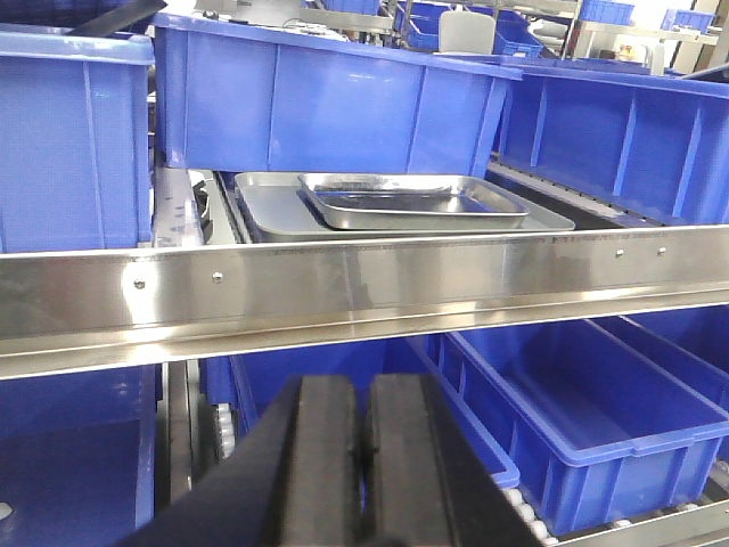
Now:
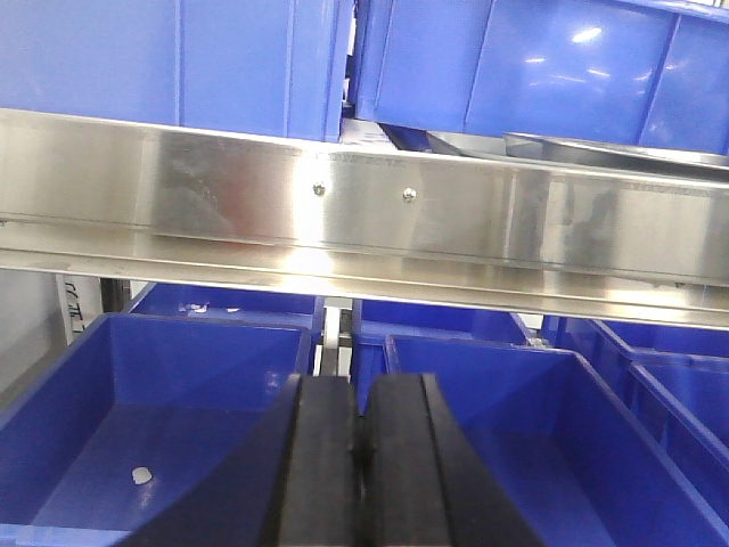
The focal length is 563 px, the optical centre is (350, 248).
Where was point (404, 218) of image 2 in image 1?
[218, 294]
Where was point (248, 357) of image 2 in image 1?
[83, 381]
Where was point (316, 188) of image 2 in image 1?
[136, 284]
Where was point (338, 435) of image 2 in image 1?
on the gripper
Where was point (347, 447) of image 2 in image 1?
on the gripper
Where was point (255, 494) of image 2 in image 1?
on the gripper
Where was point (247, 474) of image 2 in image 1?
on the gripper
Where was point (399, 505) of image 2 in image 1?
on the gripper
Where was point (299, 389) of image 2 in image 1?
on the gripper
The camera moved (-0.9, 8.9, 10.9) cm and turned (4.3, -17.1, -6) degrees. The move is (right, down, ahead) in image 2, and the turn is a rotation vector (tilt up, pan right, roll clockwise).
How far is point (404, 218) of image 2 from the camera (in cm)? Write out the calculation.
Same point in image 1: (218, 294)
Lens distortion: small
Without the rotation = (218, 294) rotated by (-4.3, 17.1, 6) degrees = (382, 330)
Shift in y = 330 - 218 = 112 px
Pixels from centre = 330 - 248 = 82 px
Depth = (focal length × move down - pixels from centre × move ahead) / shift = (563 × 8.9 - 82 × 10.9) / 112 = (5010.7 - 893.8) / 112 = 4116.9 / 112 = 36.8 cm
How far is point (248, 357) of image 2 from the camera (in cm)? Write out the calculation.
Same point in image 1: (83, 381)
Lens distortion: small
Without the rotation = (83, 381) rotated by (-4.3, 17.1, 6) degrees = (252, 394)
Shift in y = 394 - 357 = 37 px
Pixels from centre = 394 - 248 = 146 px
Depth = (focal length × move down - pixels from centre × move ahead) / shift = (563 × 8.9 - 146 × 10.9) / 37 = (5010.7 - 1591.4) / 37 = 3419.3 / 37 = 92.4 cm
